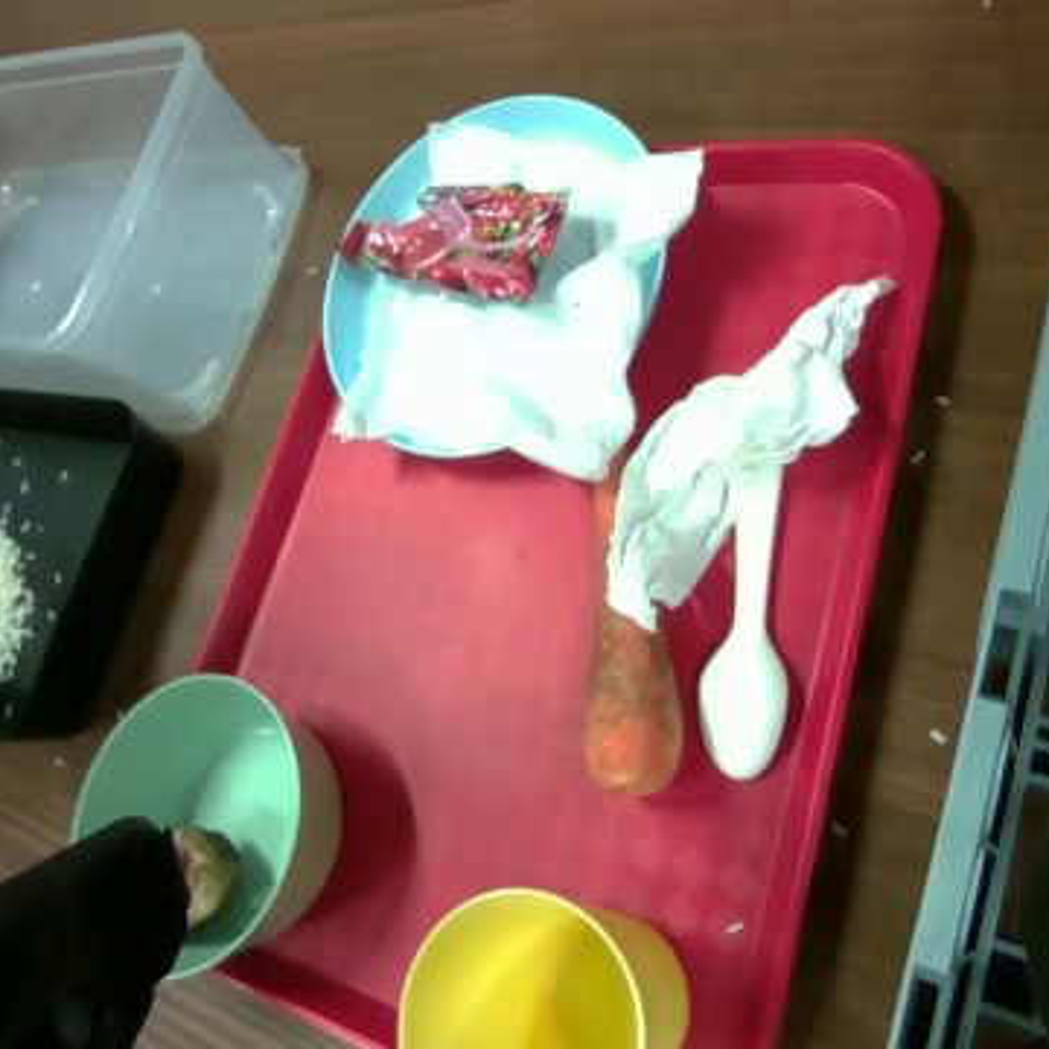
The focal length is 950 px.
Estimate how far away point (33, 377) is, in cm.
50.1
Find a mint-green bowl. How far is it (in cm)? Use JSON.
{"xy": [205, 761], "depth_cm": 43.0}
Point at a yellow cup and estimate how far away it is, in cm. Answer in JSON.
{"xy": [540, 971], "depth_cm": 31.3}
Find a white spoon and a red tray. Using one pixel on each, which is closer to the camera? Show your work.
White spoon: pixel (741, 680), depth ≈ 35.3 cm
Red tray: pixel (406, 613), depth ≈ 43.0 cm
Comparison: 35.3 < 43.0
Answer: white spoon
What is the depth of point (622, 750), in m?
0.333
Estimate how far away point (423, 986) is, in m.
0.279
